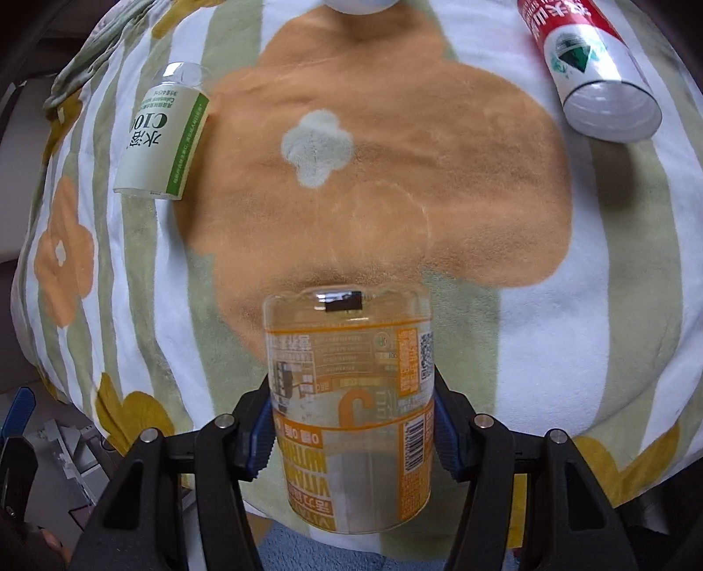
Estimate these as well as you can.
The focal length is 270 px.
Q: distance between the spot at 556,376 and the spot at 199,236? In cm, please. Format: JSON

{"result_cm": 25.3}

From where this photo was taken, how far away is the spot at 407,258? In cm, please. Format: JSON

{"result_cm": 13.5}

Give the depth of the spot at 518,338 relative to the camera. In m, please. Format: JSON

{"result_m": 0.121}

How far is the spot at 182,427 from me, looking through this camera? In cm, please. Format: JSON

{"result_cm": 23.6}

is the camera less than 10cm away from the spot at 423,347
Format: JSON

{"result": true}

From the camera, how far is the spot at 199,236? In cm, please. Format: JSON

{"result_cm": 17.7}

